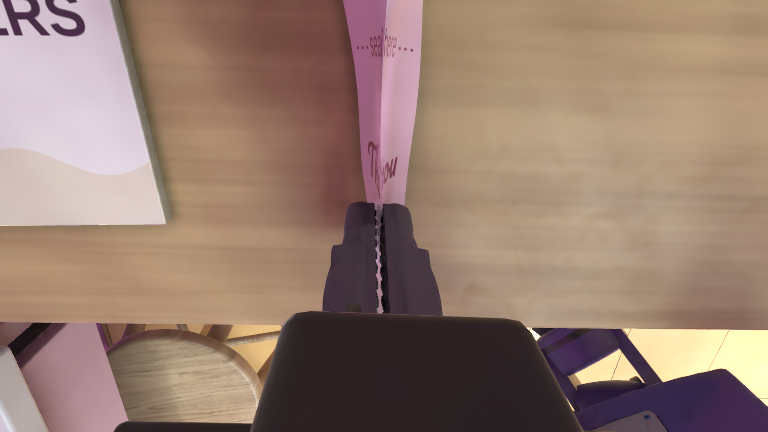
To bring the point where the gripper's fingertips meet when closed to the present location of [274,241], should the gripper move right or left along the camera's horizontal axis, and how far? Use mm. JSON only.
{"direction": "left", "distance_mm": 61}

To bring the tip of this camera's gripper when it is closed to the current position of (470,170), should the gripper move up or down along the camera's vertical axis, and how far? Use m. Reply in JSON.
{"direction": "up", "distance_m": 0.027}

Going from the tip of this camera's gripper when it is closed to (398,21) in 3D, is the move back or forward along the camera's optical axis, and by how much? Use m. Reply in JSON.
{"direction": "back", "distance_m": 0.034}

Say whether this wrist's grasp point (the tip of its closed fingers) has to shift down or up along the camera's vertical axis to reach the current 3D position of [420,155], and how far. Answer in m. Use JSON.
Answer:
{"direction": "up", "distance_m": 0.034}

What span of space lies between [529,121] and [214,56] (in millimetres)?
160

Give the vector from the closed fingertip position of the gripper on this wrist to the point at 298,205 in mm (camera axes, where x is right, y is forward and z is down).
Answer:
(-45, 56, -8)

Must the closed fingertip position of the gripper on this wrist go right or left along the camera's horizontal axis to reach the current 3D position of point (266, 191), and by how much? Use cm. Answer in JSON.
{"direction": "left", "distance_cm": 6.2}

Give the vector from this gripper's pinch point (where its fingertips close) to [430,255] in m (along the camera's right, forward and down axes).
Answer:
(0.031, 0.072, 0.022)

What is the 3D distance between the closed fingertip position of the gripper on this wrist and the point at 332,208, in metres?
0.063

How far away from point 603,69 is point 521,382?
20.4 cm

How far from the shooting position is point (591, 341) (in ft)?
1.556

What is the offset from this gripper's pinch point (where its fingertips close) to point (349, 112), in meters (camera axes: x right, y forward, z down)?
(-0.015, 0.035, -0.055)

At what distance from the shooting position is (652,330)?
1251 millimetres

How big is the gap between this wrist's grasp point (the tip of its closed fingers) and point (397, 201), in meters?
0.020

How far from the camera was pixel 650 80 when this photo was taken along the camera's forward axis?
0.660 ft

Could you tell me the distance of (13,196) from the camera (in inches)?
8.23

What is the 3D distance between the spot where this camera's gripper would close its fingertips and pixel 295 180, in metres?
0.071

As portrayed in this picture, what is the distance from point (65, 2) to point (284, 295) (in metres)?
0.178

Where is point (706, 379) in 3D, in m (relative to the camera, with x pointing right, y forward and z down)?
(0.286, 0.355, 0.145)

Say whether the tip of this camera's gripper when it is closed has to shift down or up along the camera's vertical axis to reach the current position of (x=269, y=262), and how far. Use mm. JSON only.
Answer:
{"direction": "down", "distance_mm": 26}
